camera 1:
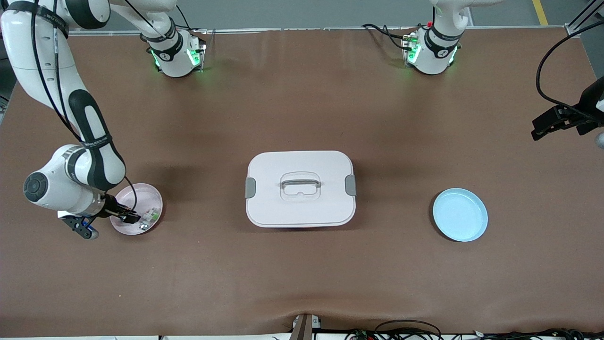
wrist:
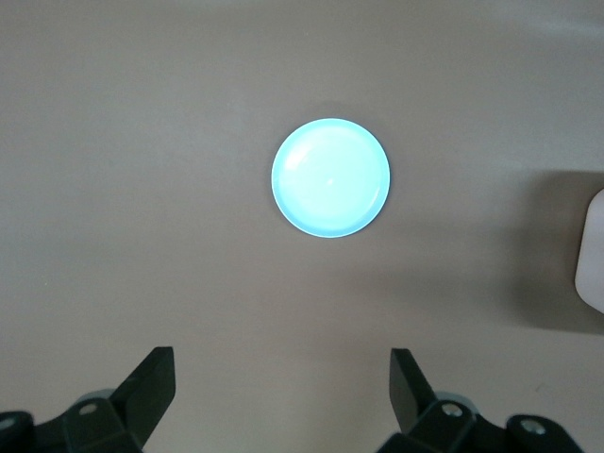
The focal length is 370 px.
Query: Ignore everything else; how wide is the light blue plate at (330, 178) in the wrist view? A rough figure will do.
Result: 0.19 meters.
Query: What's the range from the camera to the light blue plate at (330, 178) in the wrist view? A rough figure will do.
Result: 0.59 meters.
